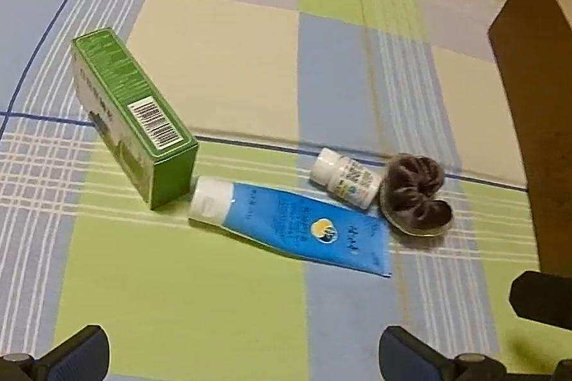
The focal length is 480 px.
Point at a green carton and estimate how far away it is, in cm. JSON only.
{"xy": [131, 123], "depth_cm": 26.7}
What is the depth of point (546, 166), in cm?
36.4
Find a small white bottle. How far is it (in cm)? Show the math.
Location: (345, 177)
Opposite edges: (313, 164), (377, 195)
Size in the image = √((377 − 313)² + (195 − 164)²) = 71 px
Physical size ≈ 4.9 cm
Depth = focal length × physical size ÷ size in the image = 480 × 4.9 ÷ 71 = 33.1 cm
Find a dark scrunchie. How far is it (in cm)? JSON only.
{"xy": [420, 198], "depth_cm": 31.2}
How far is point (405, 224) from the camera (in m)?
0.32
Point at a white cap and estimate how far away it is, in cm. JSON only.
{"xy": [211, 201], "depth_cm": 28.7}
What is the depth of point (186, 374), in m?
0.26
